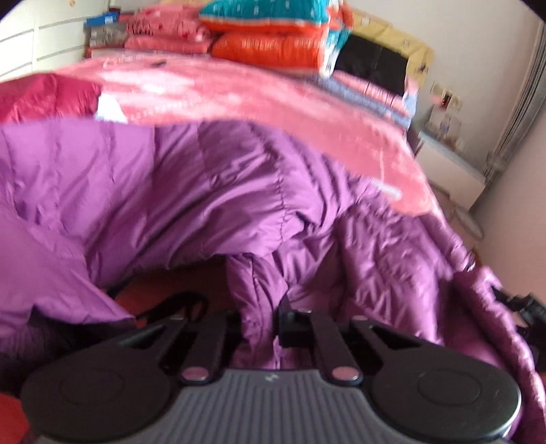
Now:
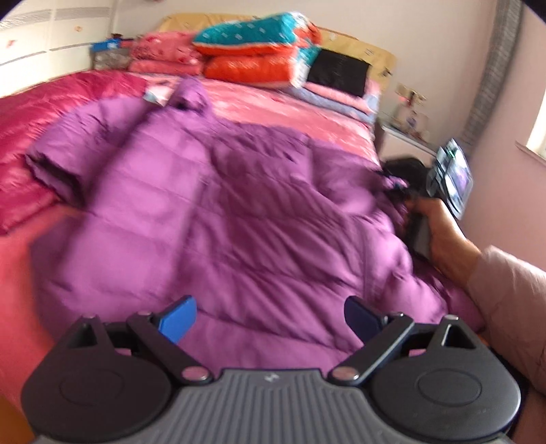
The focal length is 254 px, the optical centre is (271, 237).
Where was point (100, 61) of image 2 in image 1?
[95, 37]
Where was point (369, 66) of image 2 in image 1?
[407, 60]
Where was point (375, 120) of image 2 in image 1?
[410, 124]
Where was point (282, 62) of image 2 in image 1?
[309, 45]
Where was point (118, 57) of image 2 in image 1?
[115, 32]
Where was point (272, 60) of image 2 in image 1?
[297, 42]
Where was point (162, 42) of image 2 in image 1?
[163, 15]
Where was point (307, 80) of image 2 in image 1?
[336, 69]
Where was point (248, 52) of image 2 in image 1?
[268, 30]
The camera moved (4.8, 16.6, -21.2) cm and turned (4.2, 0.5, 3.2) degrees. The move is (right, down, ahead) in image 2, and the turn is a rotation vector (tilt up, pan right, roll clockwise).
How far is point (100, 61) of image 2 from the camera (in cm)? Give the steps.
Same point in image 1: (95, 37)
Lens distortion: too large to triangulate
Depth ≈ 153.4 cm
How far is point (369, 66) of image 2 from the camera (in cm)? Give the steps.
Same point in image 1: (407, 60)
Lens distortion: too large to triangulate
Depth ≈ 121.7 cm
